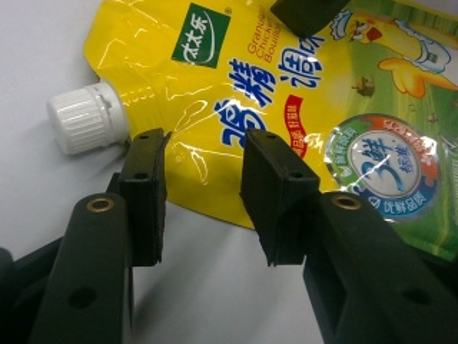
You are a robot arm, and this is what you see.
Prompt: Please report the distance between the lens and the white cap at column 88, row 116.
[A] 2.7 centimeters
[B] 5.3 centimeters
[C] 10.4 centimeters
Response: C

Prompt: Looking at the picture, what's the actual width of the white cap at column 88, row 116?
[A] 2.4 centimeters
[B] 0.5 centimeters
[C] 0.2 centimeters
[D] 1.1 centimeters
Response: A

